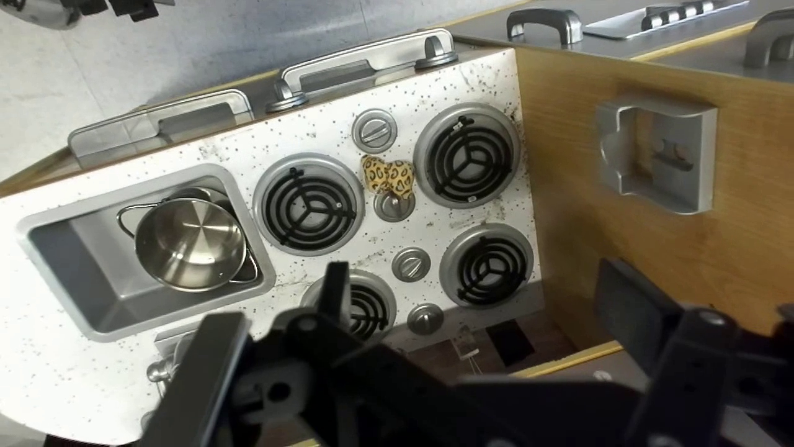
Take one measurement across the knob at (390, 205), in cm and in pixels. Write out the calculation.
True span ≈ 5.0 cm
Edge pixels: (374, 203), (413, 210)
Span in pixels = sqrt((413 - 374)^2 + (210 - 203)^2) = 40 px
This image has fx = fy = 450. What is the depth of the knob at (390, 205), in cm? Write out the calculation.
Distance = focal length * true span / span in pixels = 450 * 5.0 / 40 = 56.2 cm
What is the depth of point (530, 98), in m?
0.518
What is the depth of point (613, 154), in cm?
38.2
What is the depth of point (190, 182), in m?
0.524
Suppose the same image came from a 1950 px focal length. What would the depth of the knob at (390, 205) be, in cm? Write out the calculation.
Distance = focal length * true span / span in pixels = 1950 * 5.0 / 40 = 243.8 cm
